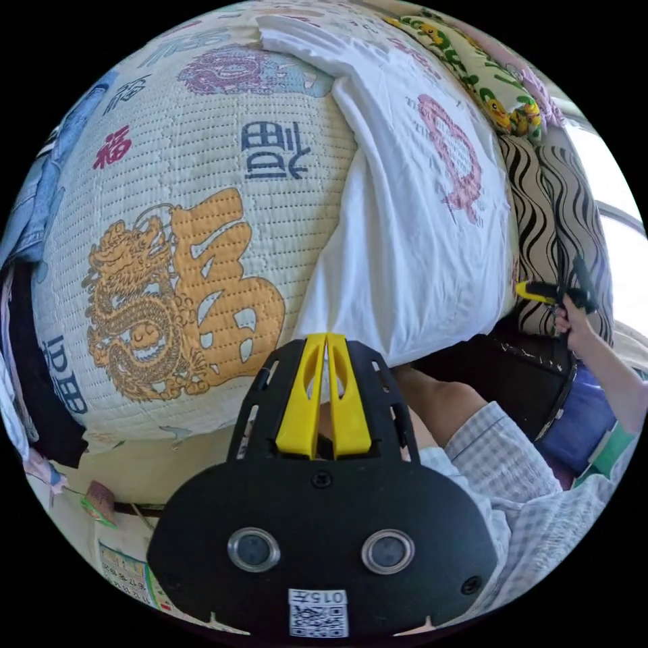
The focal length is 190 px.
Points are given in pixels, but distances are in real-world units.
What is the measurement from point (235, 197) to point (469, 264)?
41.3cm

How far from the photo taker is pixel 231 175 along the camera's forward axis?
126mm

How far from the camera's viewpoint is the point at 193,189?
116 mm

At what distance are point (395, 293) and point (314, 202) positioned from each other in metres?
0.141

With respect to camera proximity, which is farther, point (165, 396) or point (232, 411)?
point (232, 411)

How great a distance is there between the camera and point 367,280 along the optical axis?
21.0cm

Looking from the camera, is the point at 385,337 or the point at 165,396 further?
the point at 385,337

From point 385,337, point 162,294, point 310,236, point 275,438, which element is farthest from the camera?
point 385,337

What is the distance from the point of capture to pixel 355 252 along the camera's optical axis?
0.192m

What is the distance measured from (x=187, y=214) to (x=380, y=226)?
0.660 feet

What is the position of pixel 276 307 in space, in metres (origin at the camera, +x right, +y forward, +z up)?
(-0.051, 0.180, 0.023)

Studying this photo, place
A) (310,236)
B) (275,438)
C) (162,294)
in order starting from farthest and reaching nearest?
(310,236), (162,294), (275,438)

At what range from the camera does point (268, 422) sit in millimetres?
67

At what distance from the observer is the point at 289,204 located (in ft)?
0.519

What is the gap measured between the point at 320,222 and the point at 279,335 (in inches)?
4.87

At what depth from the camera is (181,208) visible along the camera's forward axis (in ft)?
0.384

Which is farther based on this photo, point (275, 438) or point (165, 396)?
point (165, 396)

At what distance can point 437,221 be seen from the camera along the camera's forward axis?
238mm

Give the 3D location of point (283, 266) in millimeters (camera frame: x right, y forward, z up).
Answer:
(-43, 174, 62)

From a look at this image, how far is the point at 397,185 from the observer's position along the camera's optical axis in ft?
0.638

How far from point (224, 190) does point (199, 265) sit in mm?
74

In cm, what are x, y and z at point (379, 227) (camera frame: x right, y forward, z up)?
(5.9, 19.7, 12.0)

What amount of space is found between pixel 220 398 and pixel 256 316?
9.5cm
